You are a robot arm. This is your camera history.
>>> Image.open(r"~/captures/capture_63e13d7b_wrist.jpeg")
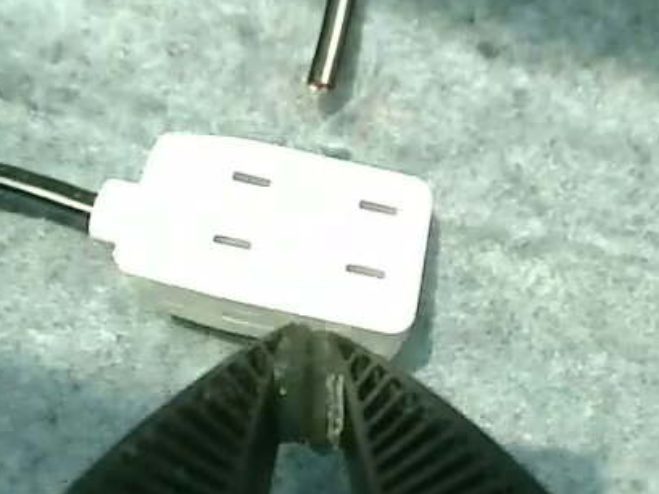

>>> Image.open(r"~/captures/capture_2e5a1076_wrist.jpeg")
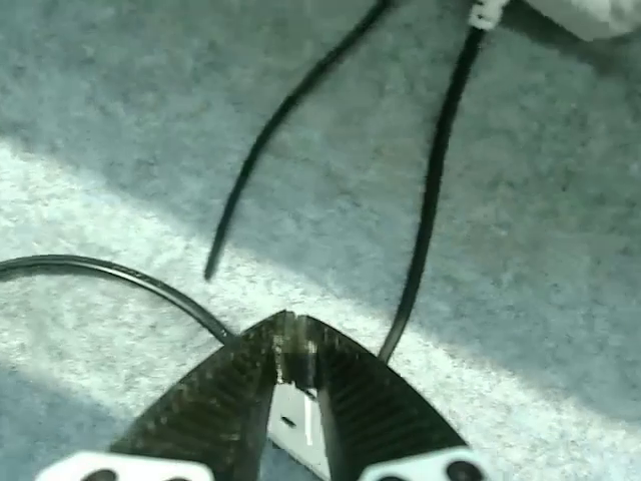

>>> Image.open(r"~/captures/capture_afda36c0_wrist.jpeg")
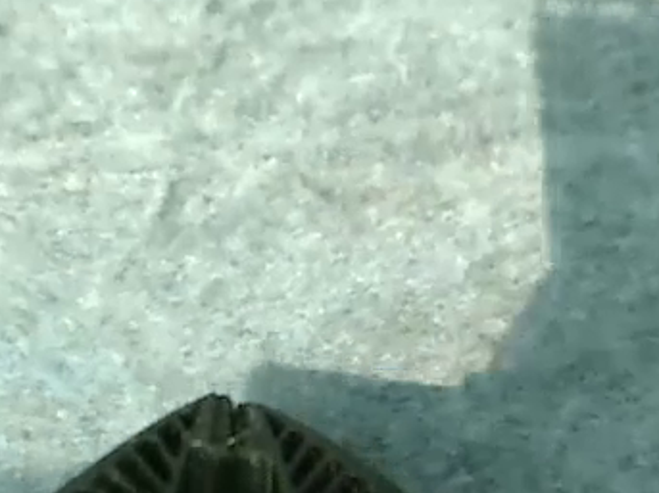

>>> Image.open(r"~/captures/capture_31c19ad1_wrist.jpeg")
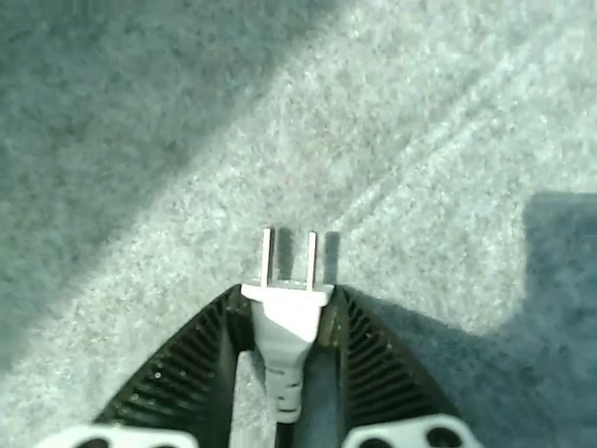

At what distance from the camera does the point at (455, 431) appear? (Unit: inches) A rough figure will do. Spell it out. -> three inches
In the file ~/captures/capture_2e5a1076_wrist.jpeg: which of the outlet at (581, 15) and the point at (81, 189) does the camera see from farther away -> the point at (81, 189)
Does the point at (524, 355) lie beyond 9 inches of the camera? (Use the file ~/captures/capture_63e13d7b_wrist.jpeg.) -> no
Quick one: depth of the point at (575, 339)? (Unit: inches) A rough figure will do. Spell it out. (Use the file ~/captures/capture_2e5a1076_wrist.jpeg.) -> seven inches
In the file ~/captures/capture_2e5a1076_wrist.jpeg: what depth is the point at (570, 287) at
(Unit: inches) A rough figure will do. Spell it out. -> seven inches
